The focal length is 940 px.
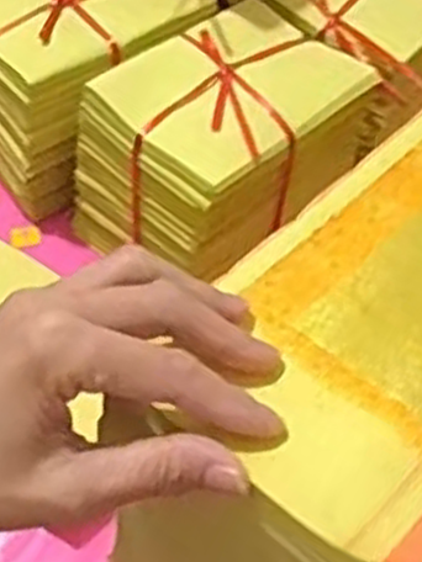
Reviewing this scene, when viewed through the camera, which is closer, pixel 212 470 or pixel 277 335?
pixel 212 470

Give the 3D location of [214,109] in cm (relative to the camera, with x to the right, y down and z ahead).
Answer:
(0.2, -10.6, 57.1)

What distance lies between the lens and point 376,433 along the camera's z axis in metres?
0.332

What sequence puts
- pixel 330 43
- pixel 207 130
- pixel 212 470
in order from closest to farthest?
pixel 212 470
pixel 207 130
pixel 330 43

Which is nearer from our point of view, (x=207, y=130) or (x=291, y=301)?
(x=291, y=301)

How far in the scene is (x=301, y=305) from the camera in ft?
1.205

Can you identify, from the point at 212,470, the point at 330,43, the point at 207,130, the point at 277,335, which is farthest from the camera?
the point at 330,43

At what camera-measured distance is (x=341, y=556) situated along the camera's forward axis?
29.9 cm

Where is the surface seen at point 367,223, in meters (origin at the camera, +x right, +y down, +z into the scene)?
(0.065, -0.024, 0.397)

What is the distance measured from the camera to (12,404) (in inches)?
11.46

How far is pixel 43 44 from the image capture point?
59.5cm

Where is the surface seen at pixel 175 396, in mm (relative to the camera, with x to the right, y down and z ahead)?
(-11, 37, 302)

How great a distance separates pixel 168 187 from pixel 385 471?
28.3cm

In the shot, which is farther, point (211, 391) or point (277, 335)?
point (277, 335)

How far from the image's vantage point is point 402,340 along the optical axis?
1.181 ft

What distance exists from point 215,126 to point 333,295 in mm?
220

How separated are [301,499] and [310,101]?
33.5 centimetres

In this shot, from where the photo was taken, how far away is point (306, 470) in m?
0.319

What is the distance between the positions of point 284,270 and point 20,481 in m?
0.138

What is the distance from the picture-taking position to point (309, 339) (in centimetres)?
35.6

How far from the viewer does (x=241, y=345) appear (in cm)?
33.4

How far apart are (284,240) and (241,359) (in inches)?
2.81

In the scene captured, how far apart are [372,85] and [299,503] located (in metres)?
0.366
